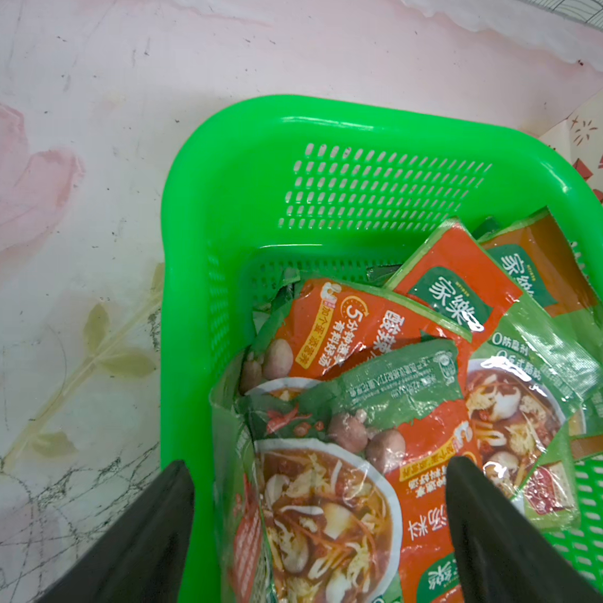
The gripper's vertical error to the green basket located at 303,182, expressed in its own frame, is 4 cm up.
To line the gripper up with the green basket, it needs to move 1 cm left.
Aligning the TCP with the packet located at 356,447 requires a shift to the right.
